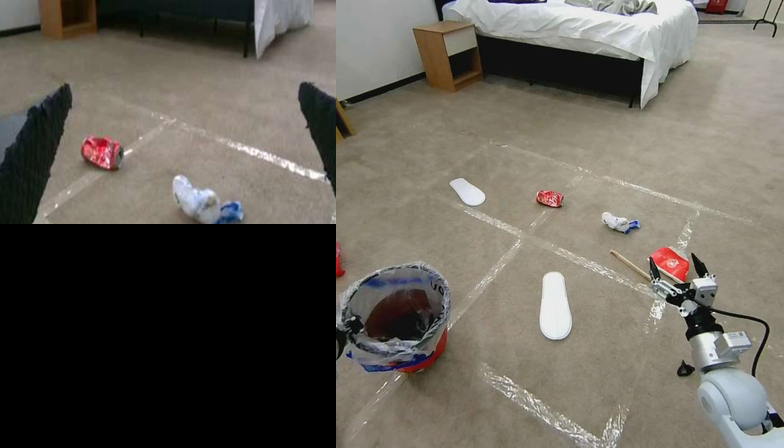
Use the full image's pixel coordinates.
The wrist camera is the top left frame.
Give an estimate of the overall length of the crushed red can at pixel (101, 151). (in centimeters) 13.9 cm
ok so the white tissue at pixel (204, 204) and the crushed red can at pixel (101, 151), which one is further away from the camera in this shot the crushed red can
